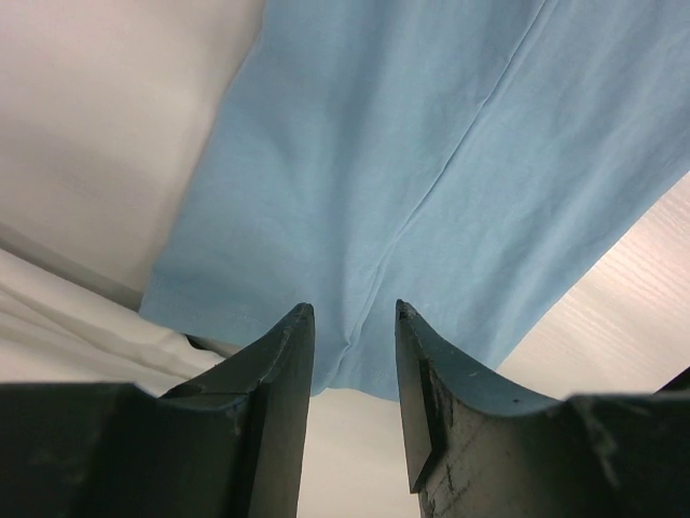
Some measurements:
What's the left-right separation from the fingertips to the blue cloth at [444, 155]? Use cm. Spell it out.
five centimetres to the right
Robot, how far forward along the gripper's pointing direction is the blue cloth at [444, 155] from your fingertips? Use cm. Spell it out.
ten centimetres
